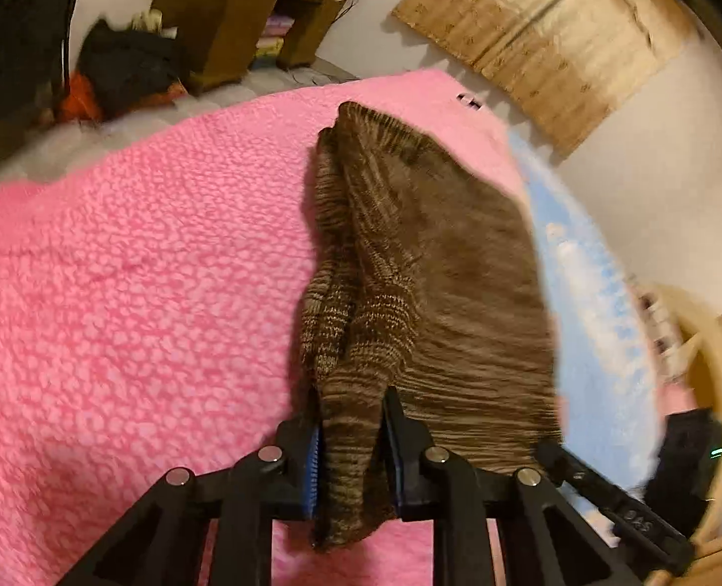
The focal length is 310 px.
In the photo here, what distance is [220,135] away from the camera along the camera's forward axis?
0.582ft

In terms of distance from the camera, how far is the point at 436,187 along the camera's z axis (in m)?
0.223

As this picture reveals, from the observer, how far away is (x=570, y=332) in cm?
34.5

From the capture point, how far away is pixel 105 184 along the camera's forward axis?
0.375 ft

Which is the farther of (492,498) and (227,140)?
(227,140)

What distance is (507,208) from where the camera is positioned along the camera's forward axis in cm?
25.6

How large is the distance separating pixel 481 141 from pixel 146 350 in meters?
0.647

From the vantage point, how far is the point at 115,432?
0.241 ft

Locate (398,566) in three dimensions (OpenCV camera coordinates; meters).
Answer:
(0.020, 0.131, 0.103)

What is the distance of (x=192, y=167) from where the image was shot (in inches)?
5.95

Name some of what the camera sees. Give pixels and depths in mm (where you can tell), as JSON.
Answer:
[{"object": "brown striped knit garment", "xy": [451, 273], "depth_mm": 186}, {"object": "floor", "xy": [50, 150]}, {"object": "bed blanket", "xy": [123, 283], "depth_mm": 101}]

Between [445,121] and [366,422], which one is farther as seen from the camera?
[445,121]

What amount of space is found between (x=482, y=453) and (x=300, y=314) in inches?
4.74

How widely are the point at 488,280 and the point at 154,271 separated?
199mm

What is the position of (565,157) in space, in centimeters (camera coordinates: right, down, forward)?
(147.0, -100.0, 168.4)

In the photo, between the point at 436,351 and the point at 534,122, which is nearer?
the point at 436,351

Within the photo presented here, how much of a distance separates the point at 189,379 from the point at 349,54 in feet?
7.897

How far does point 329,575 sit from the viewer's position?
8.5 cm
